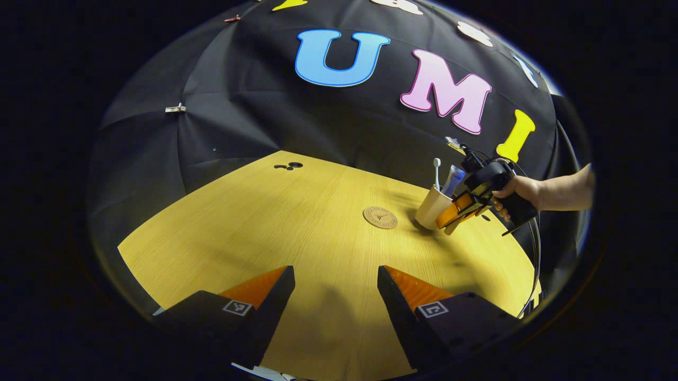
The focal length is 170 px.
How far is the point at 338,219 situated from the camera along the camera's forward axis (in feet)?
1.179

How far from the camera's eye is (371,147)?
2.042ft

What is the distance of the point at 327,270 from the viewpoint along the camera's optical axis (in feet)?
0.761

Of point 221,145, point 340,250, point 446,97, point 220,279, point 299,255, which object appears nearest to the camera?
point 220,279

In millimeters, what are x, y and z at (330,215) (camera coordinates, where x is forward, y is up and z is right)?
(371, -52, -18)

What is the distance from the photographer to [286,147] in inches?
26.40

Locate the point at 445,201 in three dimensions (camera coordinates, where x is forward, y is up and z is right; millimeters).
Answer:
(332, -18, 243)

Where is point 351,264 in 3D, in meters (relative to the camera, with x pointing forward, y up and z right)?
(0.251, -0.128, 0.021)

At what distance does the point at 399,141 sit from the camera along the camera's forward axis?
1.894 ft

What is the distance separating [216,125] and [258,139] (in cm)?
20.5

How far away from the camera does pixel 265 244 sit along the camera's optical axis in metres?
0.248

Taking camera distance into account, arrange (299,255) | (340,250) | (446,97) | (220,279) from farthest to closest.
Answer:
(446,97) > (340,250) > (299,255) > (220,279)

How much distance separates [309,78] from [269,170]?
39.4 cm

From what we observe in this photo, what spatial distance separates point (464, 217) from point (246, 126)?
0.803m

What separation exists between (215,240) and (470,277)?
49.4 cm

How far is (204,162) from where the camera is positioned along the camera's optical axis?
526mm

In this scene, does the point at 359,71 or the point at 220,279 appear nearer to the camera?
the point at 220,279

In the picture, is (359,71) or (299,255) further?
(359,71)

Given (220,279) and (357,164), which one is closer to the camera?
(220,279)

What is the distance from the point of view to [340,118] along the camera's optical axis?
0.559 meters

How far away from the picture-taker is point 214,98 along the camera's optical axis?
431mm

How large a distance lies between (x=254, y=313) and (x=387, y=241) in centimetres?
30.1

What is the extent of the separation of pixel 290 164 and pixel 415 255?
509 mm
